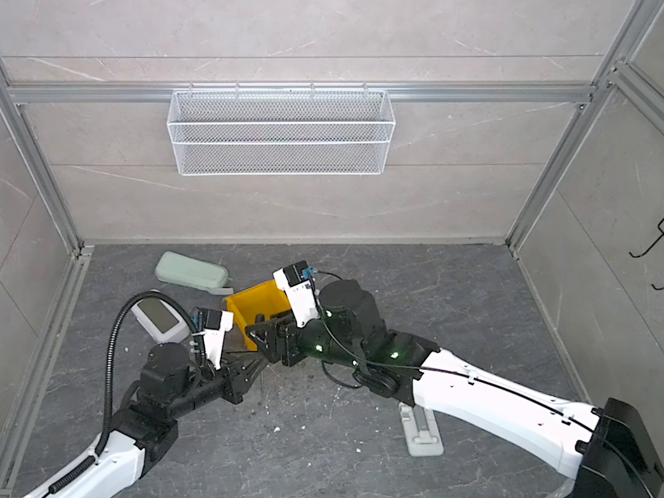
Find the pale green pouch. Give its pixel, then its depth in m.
(195, 272), 1.131 m
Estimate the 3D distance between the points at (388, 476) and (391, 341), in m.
0.377
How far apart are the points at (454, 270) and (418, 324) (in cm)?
21.1
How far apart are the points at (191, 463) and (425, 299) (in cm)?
65.2
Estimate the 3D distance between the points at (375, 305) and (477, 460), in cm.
48.9
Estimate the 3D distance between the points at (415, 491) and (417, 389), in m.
0.386
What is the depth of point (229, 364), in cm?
70.1
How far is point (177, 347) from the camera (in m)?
0.649
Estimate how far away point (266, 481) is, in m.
0.847
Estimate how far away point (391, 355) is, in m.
0.581
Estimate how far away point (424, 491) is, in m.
0.838
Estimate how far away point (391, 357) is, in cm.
57.9
